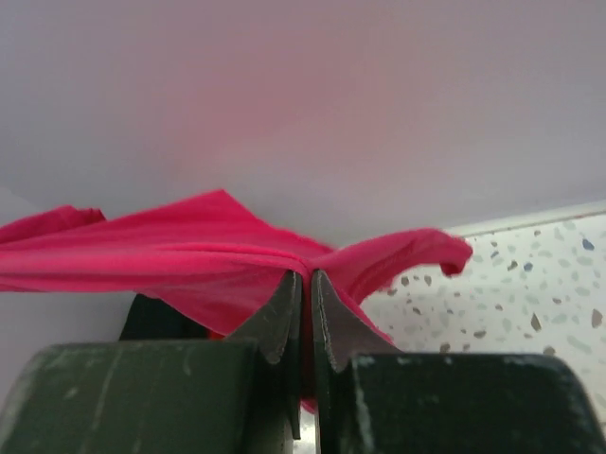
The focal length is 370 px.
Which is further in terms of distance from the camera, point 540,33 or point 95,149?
point 95,149

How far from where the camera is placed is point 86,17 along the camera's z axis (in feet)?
1.382

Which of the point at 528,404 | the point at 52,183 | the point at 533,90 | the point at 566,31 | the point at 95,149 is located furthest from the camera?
the point at 52,183

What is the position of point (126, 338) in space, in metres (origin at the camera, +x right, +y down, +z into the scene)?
(-0.418, 0.239, 0.839)

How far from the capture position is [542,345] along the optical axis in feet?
1.727

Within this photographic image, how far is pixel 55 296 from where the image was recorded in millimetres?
779

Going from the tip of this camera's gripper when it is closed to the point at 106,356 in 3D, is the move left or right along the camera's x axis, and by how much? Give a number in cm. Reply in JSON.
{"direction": "left", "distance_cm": 1.7}

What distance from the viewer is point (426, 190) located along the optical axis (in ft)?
2.013

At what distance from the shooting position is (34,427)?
2.9 centimetres

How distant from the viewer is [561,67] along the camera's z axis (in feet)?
1.378

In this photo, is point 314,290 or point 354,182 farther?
point 354,182

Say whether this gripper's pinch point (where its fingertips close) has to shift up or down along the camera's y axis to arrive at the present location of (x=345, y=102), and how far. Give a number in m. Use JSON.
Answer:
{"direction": "up", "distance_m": 0.188}

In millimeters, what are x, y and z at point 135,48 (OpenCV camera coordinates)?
(-212, -223, 446)

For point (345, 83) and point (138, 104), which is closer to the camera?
point (345, 83)

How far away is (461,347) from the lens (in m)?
0.574

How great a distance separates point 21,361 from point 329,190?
26.32 inches

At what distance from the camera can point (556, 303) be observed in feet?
1.791

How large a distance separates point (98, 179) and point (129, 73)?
0.855ft

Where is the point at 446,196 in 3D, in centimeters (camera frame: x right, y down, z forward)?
(22.7, -6.1, 62.1)

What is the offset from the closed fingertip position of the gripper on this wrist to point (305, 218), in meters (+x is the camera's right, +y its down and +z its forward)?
(-0.008, -0.046, 0.557)

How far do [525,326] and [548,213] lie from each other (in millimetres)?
202

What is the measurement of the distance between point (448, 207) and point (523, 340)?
0.784 feet

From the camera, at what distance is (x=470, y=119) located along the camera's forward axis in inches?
19.28

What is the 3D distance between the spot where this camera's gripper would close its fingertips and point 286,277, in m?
0.020

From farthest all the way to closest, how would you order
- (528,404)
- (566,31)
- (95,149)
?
(95,149) → (566,31) → (528,404)

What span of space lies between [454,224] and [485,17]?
374 mm

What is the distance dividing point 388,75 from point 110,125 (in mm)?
410
